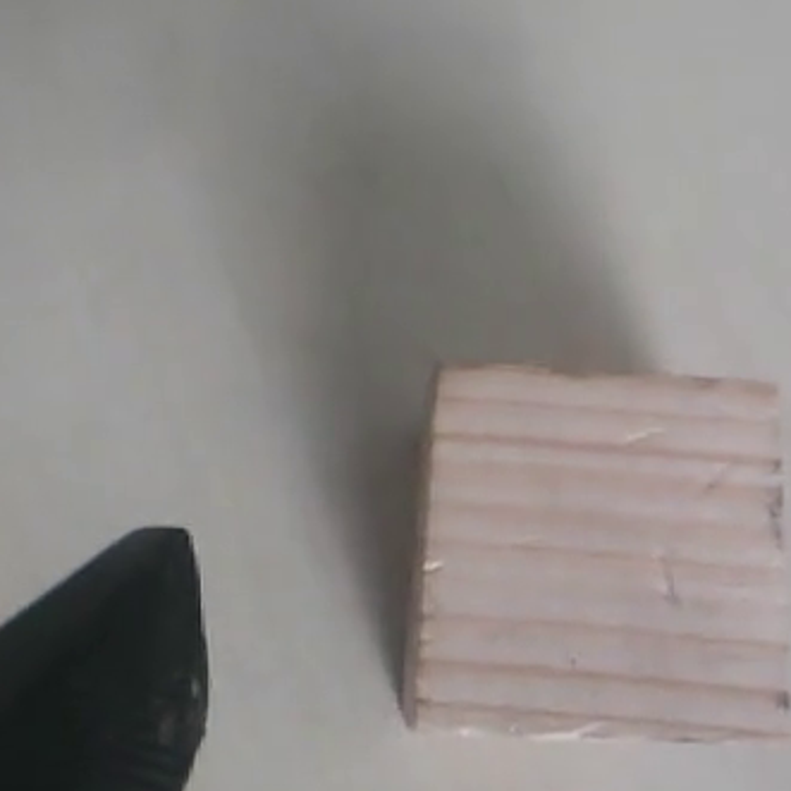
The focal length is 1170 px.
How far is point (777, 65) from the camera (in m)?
0.246
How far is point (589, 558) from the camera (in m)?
0.160
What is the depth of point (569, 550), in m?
0.159
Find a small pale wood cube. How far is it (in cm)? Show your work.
Location: (603, 569)
Edge pixels: (419, 546), (782, 567)
Apparent span = sqrt((782 - 419)**2 + (567 - 546)**2) = 364 px
Real span ~ 5.0 cm
Depth = focal length * real span / apparent span = 1170 * 5.0 / 364 = 16.1 cm
